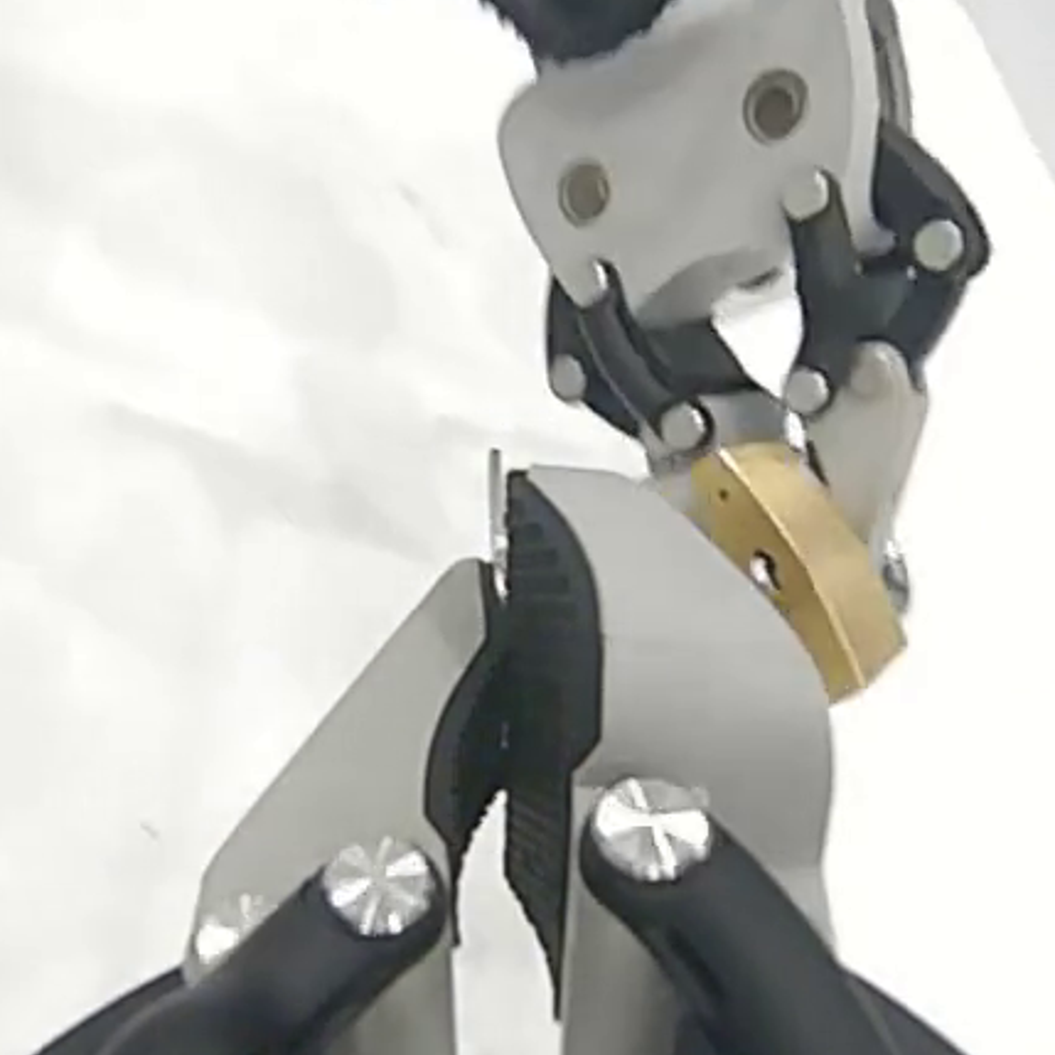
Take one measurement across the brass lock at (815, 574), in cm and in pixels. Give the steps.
Actual span ≈ 4.8 cm
Endpoints: (714, 447), (887, 665)
Span in pixels = √((887 − 714)² + (665 − 447)²) = 278 px
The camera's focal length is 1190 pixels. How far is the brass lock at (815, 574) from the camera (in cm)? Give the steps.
Distance = focal length × actual span / span in pixels = 1190 × 4.8 / 278 = 20.5 cm
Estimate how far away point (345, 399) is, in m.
0.42
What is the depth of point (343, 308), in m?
0.44
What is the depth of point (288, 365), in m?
0.42
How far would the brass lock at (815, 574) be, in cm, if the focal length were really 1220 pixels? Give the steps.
Distance = focal length × actual span / span in pixels = 1220 × 4.8 / 278 = 21.1 cm
